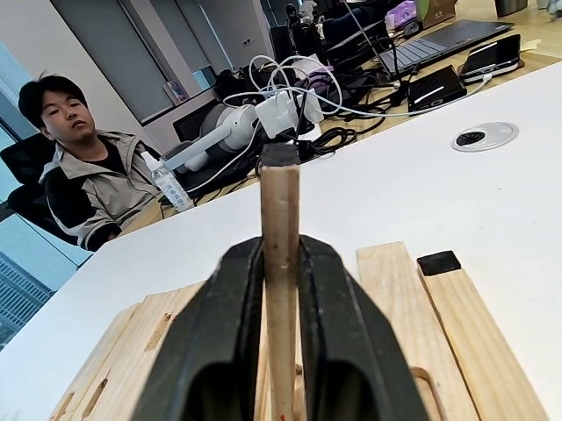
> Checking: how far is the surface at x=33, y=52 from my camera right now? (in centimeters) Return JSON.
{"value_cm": 125.6}
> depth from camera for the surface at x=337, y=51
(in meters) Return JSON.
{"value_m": 0.986}
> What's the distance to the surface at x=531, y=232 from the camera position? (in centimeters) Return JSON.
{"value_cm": 17.6}
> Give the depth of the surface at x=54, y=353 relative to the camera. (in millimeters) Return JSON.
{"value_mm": 352}
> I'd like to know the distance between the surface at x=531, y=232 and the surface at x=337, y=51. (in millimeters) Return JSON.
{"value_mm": 1040}
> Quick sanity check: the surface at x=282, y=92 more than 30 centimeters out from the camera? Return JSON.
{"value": true}
